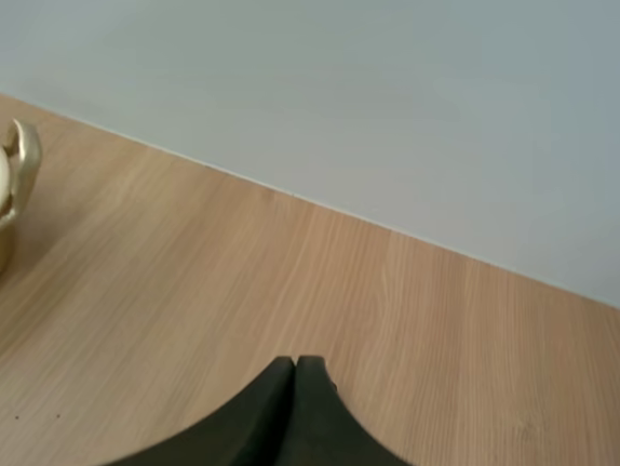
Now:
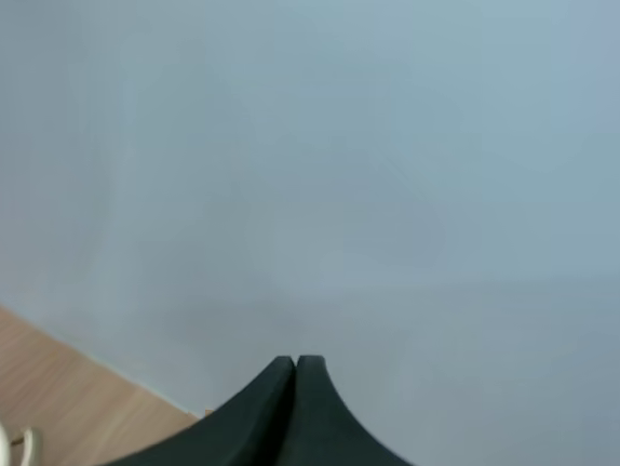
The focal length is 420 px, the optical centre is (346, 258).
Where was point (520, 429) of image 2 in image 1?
[592, 32]
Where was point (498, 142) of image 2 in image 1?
out of view
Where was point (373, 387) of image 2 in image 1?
[411, 30]
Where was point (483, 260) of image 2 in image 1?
out of view
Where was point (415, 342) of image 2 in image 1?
out of view
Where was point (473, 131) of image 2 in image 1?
out of view
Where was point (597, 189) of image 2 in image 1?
out of view
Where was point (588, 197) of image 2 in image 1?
out of view
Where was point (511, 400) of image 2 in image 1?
out of view
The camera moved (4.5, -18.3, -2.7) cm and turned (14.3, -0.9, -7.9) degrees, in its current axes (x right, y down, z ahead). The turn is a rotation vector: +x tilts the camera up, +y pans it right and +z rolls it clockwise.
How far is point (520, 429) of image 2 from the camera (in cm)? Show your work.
Same point in image 1: (592, 32)
Lens distortion: small
Corrected for the turn = (592, 32) rotated by (-14.3, 0.9, 7.9) degrees = (599, 184)
Disparity in y = 184 − 429 = -245 px
Pixels from centre = 184 − 258 = -74 px
Depth = (focal length × move down − pixels from centre × move ahead) / disparity = (420 × (-18.3) − (-74) × (-2.7)) / (-245) = (-7686 − 199.8) / (-245) = -7885.8 / (-245) = 32.2 cm
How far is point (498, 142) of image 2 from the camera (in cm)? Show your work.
Same point in image 1: out of view, so can't triangulate
Depth ≈ 21.8 cm
